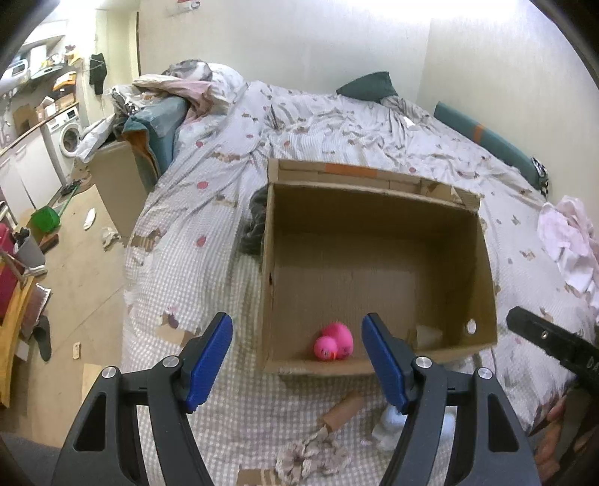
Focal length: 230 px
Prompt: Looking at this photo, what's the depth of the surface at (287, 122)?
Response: 84.4 centimeters

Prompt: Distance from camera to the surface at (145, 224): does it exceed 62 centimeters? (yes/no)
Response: no

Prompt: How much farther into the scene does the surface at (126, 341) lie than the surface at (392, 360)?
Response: 18.6 centimeters

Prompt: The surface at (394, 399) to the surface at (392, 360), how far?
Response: 1.5 centimeters

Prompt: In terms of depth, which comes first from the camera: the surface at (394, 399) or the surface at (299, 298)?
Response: the surface at (394, 399)

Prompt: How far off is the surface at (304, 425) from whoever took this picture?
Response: 19.9 centimeters

